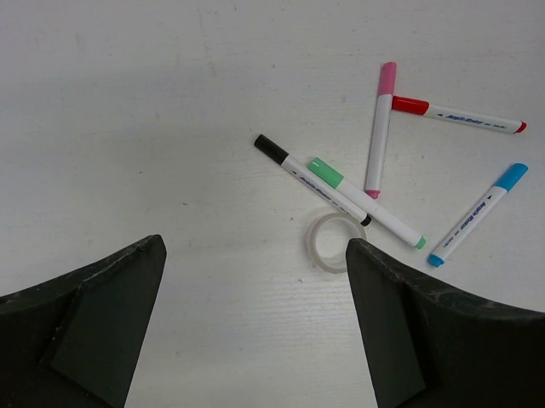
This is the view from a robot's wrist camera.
Between the blue-capped marker near (515,172) and the pink marker near (383,110), the end effector is closest to the pink marker.
